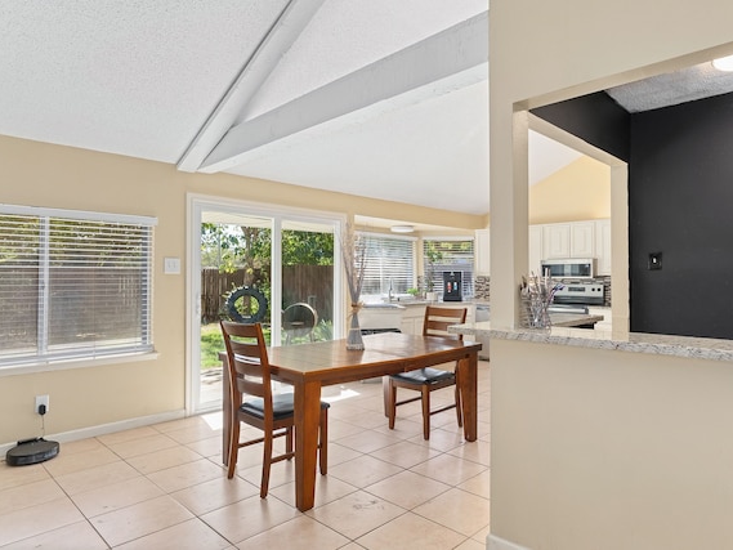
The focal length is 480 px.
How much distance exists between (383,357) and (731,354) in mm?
1890

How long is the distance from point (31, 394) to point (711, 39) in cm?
426

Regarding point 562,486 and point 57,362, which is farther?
point 57,362

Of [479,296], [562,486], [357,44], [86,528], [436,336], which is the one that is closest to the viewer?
[562,486]

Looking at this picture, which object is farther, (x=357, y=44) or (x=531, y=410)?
(x=357, y=44)

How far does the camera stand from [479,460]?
3.13 m

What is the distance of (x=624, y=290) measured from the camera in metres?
2.99

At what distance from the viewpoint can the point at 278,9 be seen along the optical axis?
259 cm

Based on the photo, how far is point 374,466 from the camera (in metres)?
3.05

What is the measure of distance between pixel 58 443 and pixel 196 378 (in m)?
1.10

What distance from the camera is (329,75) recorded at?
117 inches

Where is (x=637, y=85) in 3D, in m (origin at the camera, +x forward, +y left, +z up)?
(2.53, -1.46, 1.02)

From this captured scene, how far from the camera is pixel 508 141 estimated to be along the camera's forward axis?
204 centimetres

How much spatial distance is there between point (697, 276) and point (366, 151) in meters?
2.91

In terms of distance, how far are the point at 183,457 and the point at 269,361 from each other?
3.43 ft

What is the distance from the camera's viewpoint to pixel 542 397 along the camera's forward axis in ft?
6.36

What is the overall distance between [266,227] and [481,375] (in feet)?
10.3

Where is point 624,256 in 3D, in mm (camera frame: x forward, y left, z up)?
(2996, -1644, 115)

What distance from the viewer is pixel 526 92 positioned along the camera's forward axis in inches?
77.2

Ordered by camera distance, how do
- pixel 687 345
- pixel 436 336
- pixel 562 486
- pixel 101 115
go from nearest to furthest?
pixel 687 345
pixel 562 486
pixel 101 115
pixel 436 336

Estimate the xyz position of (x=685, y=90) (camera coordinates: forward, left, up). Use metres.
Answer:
(2.61, -1.78, 1.03)

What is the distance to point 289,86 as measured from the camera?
3.19 m

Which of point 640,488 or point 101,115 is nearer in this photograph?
point 640,488
